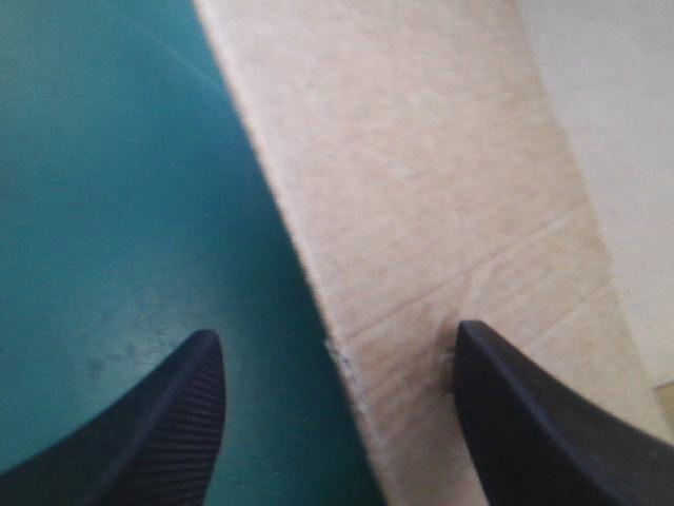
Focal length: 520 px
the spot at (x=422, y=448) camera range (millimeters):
119
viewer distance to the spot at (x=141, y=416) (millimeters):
81
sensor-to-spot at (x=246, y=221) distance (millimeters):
221
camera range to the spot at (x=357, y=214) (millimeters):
118
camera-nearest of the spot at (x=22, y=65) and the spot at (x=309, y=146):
spot at (x=309, y=146)
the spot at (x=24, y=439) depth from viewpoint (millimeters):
235
